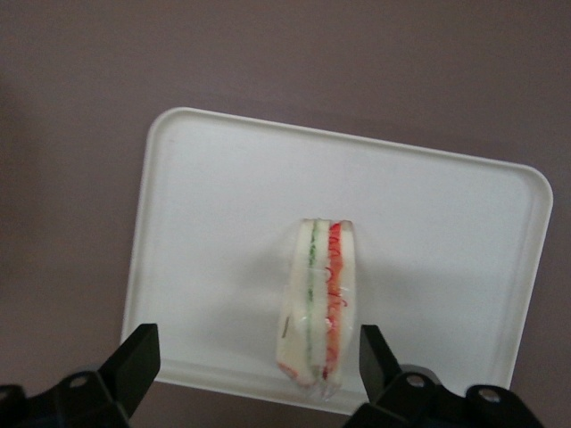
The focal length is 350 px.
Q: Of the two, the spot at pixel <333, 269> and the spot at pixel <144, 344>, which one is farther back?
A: spot at pixel <333, 269>
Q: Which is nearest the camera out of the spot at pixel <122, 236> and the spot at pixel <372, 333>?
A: spot at pixel <372, 333>
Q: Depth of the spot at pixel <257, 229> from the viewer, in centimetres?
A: 32.9
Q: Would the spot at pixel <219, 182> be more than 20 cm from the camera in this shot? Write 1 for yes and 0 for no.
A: 1
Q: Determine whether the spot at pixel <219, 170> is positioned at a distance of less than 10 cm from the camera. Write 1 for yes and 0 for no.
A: 0
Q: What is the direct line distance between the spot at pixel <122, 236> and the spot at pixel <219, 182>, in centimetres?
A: 11.0
